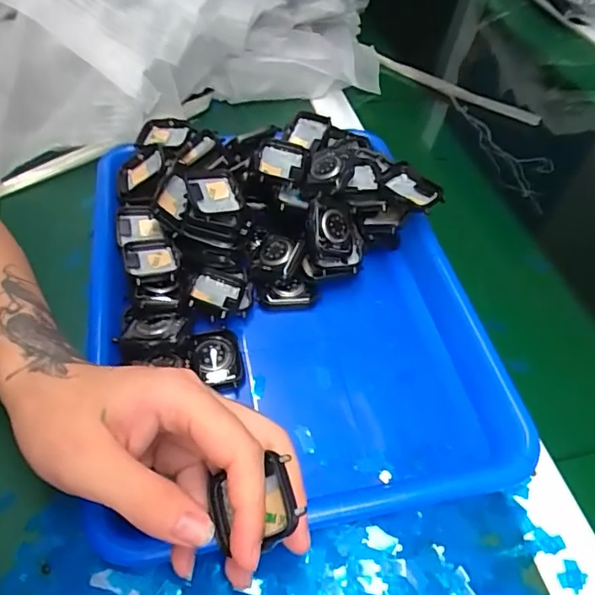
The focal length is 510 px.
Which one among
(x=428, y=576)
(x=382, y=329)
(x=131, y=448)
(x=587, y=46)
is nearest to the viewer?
(x=131, y=448)

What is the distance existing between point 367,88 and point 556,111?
45.3cm

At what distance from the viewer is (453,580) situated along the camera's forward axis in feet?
0.869

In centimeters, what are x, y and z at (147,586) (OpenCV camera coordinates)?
(-7.6, 14.7, 25.8)

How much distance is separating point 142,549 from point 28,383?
9.6cm

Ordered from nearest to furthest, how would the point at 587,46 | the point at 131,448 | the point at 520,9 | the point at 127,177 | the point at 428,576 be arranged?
the point at 131,448 → the point at 428,576 → the point at 127,177 → the point at 587,46 → the point at 520,9

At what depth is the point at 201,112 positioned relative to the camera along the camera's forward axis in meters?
0.522

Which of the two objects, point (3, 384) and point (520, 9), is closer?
point (3, 384)

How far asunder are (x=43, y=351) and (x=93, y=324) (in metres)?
0.107

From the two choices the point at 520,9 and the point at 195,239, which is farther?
the point at 520,9

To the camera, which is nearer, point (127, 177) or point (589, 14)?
point (127, 177)

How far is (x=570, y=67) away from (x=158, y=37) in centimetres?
63.5

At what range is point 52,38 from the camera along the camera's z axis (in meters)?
0.405

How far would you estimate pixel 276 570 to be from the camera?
0.855ft

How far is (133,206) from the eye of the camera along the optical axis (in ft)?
1.296

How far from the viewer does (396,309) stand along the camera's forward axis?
0.374 meters

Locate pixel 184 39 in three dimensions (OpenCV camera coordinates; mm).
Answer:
(-95, -215, 425)

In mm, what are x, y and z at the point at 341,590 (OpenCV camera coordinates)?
(23, 149, 259)

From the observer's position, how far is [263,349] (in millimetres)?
351

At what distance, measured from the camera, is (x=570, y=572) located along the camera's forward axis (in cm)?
27.3

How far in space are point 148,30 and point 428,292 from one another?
12.10 inches

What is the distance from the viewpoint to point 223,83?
53.0cm

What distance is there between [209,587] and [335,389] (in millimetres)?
139
